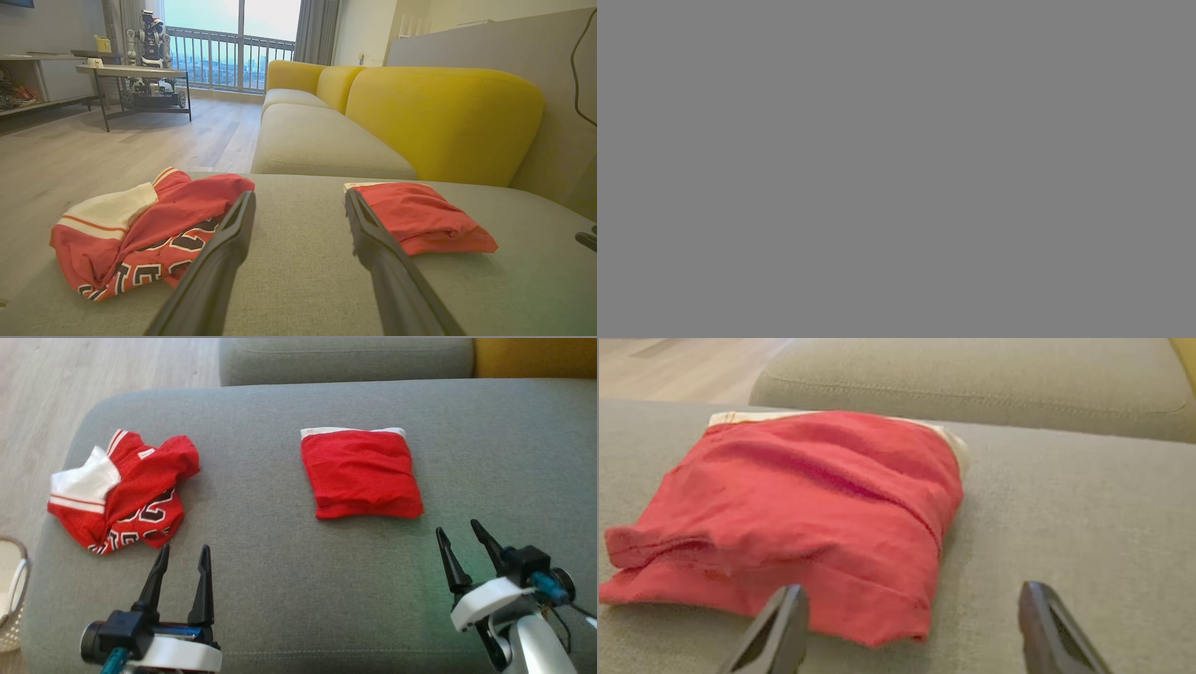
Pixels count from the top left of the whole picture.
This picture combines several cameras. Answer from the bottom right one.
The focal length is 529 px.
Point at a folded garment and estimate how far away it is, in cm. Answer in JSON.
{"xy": [801, 516], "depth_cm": 21.8}
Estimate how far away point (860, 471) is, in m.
0.244
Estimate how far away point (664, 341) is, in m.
1.978
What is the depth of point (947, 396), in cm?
61.7
